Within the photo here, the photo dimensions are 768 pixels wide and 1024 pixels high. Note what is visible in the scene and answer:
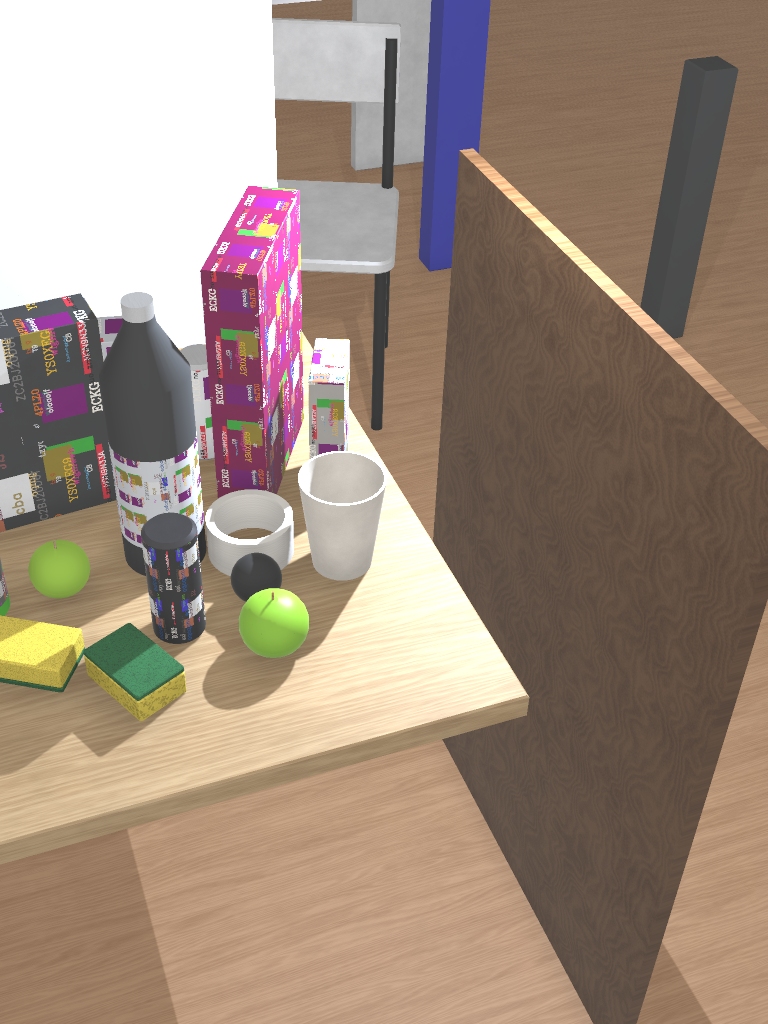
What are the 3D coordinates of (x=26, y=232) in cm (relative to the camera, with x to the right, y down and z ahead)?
(-47.1, -36.9, 161.5)

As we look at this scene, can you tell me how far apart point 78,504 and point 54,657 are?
10.28 inches

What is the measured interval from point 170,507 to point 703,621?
57.3 centimetres

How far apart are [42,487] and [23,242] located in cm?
44.2

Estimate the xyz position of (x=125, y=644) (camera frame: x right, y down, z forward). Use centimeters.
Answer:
(-24.9, 12.8, 117.9)

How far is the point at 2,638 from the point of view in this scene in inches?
46.67

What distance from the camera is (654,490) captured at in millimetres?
1342

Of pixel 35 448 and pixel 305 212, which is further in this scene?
pixel 305 212

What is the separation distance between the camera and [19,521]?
4.454 feet

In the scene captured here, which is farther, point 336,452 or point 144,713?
point 336,452

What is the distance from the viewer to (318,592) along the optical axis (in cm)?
129.3

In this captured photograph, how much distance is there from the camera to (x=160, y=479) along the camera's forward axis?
1221 millimetres

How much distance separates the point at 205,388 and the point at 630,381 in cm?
47.7

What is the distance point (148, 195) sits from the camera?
5.395 ft

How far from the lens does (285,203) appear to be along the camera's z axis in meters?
1.315

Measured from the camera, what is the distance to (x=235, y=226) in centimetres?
127.1
